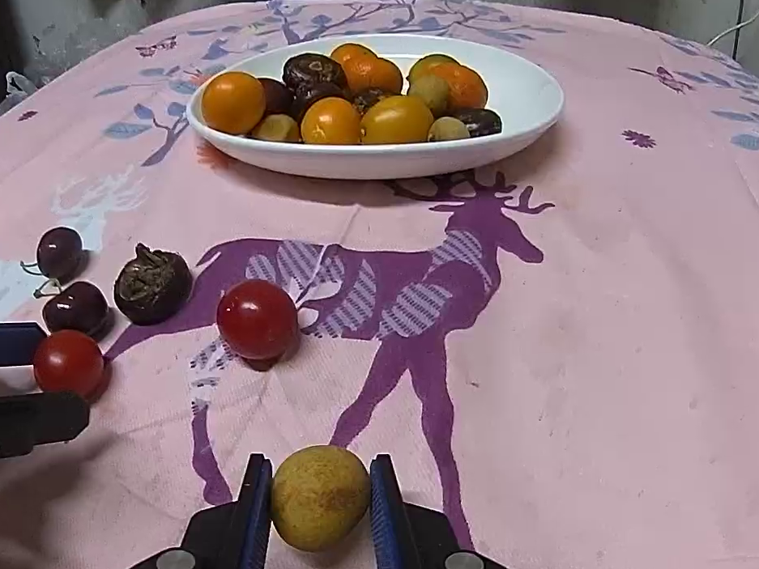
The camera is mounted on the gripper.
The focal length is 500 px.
deeper object, the round red tomato @ x=257, y=313 vs the white plate @ x=527, y=97: The white plate.
the small yellow-green round fruit @ x=320, y=485 distance to camera: 0.108 metres.
width of the round red tomato @ x=257, y=313 in scene: 0.032 metres.
